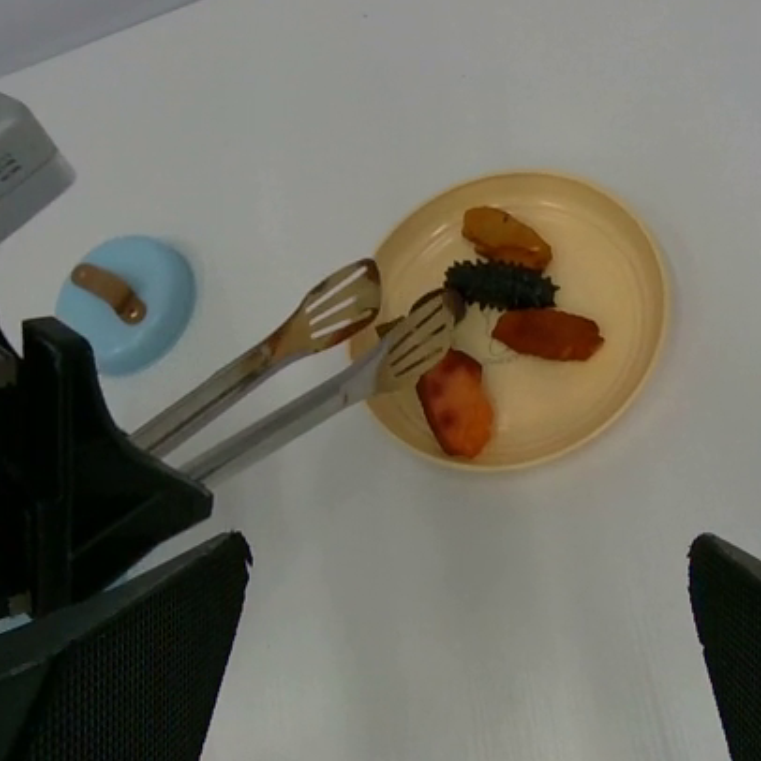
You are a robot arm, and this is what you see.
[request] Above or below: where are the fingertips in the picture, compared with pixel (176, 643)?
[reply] above
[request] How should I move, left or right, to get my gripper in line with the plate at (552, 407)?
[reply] right
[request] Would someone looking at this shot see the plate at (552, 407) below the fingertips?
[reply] no
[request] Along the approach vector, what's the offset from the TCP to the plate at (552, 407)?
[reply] 0.220 m
